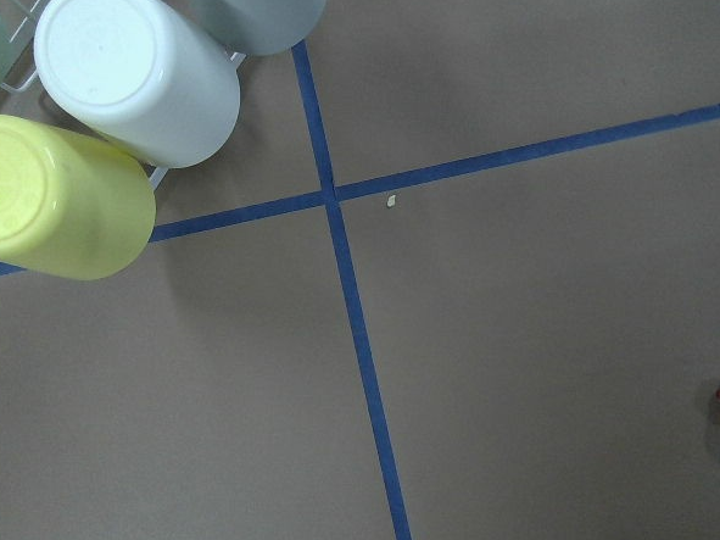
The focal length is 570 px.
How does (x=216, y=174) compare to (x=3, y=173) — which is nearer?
(x=3, y=173)

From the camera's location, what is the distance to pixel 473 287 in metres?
0.378

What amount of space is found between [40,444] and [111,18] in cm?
29.2

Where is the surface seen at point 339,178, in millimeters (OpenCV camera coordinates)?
(-14, -61, 379)

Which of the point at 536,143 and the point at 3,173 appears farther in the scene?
the point at 536,143

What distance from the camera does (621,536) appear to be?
0.374 meters

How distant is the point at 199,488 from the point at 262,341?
10.7 centimetres

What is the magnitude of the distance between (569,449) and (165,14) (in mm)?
343

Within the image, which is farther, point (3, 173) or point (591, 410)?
point (591, 410)

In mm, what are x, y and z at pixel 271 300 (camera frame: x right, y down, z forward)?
(-59, 20, 378)

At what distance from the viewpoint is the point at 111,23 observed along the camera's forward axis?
22.1 cm

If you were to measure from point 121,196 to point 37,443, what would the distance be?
215 mm

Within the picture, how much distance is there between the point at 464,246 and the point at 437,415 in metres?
0.113

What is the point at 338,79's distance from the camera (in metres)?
0.380

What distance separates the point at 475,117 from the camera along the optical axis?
38.0cm

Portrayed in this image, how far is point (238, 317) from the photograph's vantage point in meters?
0.378

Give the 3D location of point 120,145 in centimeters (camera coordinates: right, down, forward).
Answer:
(-11.3, -5.9, 26.7)

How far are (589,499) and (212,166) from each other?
0.335 m

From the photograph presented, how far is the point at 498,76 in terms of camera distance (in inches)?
14.96

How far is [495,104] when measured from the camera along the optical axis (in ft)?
1.245

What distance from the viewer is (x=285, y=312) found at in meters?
0.378
